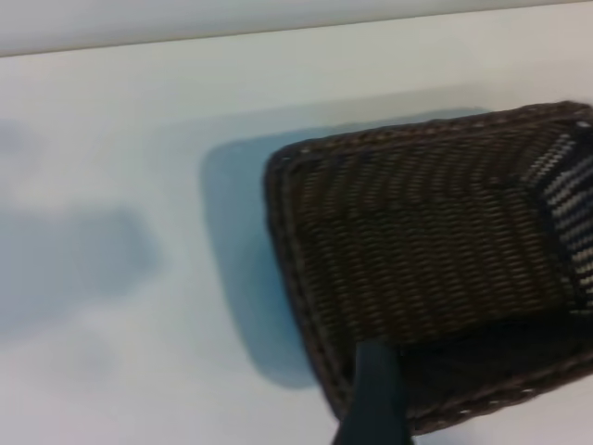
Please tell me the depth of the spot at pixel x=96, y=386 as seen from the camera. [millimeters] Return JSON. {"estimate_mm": 327}
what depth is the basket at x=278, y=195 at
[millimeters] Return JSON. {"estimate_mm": 358}
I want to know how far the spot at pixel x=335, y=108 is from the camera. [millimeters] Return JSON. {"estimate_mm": 485}
